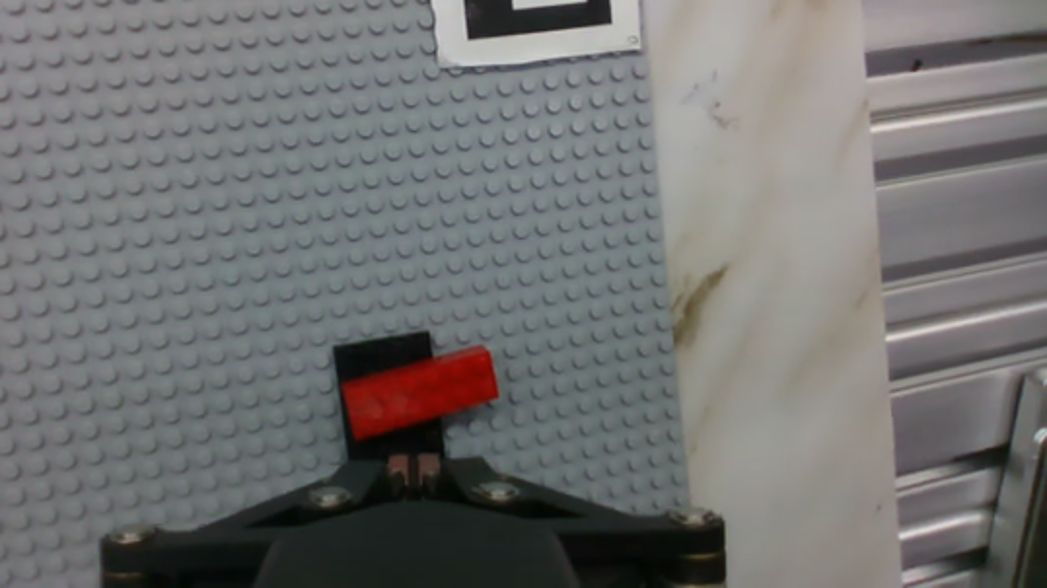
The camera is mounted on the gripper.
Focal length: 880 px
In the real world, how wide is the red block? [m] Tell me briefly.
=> About 0.02 meters.
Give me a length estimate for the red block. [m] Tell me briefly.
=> 0.05 meters end to end.
